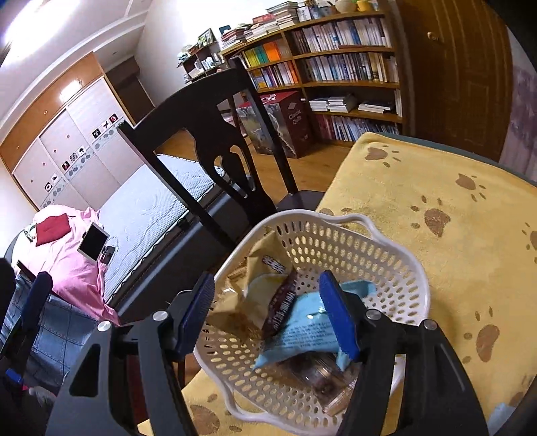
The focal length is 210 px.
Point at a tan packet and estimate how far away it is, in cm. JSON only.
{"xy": [258, 294], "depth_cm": 15.0}
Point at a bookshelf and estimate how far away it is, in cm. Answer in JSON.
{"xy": [366, 90], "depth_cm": 122.2}
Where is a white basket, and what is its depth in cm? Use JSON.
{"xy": [318, 246], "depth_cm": 19.5}
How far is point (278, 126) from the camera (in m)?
1.55
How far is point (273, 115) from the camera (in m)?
1.49
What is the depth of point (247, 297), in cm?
14.5
